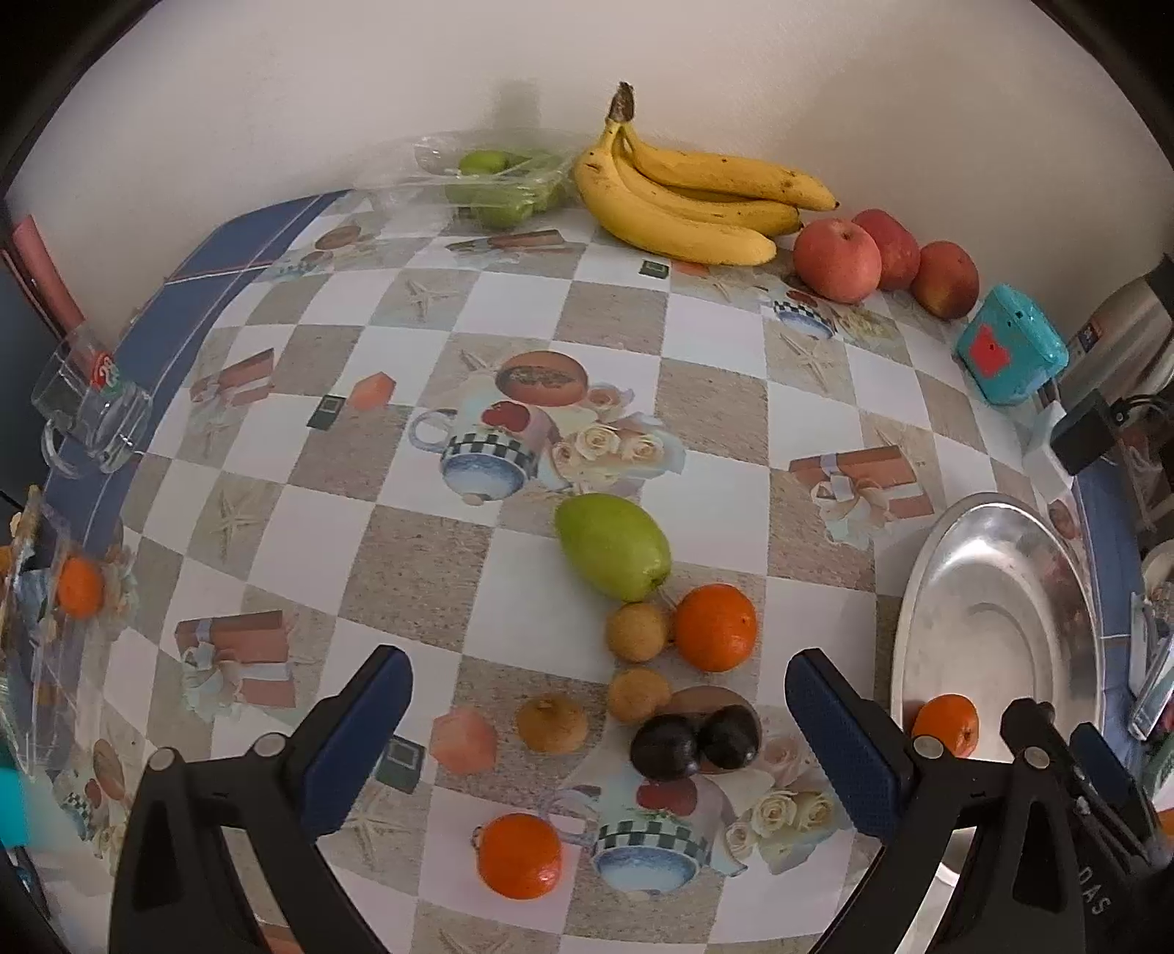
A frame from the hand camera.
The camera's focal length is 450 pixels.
open gripper how much for the green fruit located at 617,548 in cm?

3.6 centimeters

the depth at the green fruit located at 617,548 in cm?

17.4 centimeters

please estimate depth for the orange located at 715,624
Measure in cm.

16.7 centimeters

